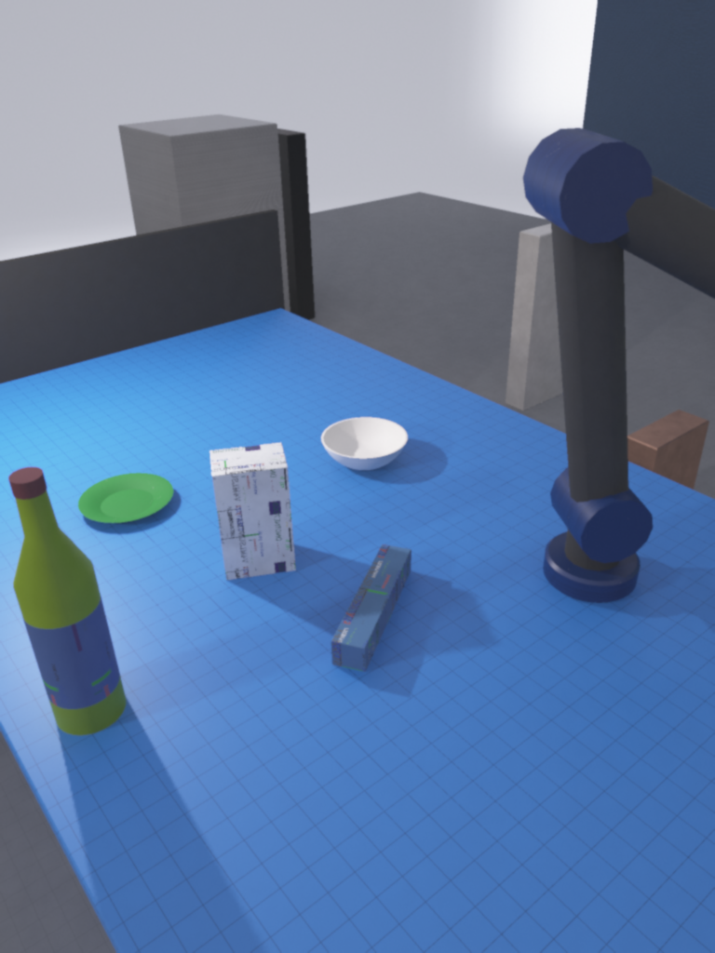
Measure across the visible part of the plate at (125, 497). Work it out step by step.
Real size ≈ 14.4 cm
Edges: (78, 508), (172, 487)
Apparent size = √((172 − 78)² + (508 − 487)²) = 96 px
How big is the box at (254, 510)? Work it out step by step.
Real size ≈ 17.5 cm
Edges: (246, 447), (262, 574)
Apparent size = √((262 − 246)² + (574 − 447)²) = 128 px
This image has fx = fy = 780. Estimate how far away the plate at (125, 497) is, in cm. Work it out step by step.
Distance from the camera = focal length × real size / apparent size = 780 × 14.4 / 96 = 117.0 cm
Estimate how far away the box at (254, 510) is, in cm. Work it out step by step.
Distance from the camera = focal length × real size / apparent size = 780 × 17.5 / 128 = 106.6 cm
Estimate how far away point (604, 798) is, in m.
0.756
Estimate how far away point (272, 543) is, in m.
1.040
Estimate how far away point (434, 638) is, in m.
0.950
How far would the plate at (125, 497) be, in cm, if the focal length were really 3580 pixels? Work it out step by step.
Distance from the camera = focal length × real size / apparent size = 3580 × 14.4 / 96 = 537.0 cm
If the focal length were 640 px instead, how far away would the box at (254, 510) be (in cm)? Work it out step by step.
Distance from the camera = focal length × real size / apparent size = 640 × 17.5 / 128 = 87.5 cm
